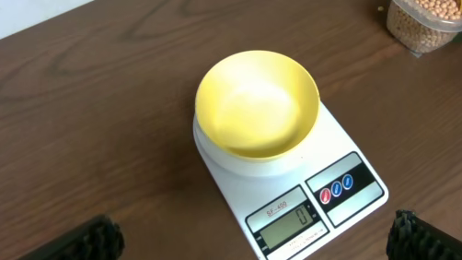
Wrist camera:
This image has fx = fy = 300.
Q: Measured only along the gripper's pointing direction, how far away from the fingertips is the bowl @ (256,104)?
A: 23.7 cm.
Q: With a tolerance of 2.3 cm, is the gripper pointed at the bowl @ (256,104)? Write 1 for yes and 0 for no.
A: 0
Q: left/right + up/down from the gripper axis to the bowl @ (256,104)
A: Right by 0.1 cm, then down by 5.1 cm.
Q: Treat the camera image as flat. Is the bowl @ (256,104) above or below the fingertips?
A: Above.
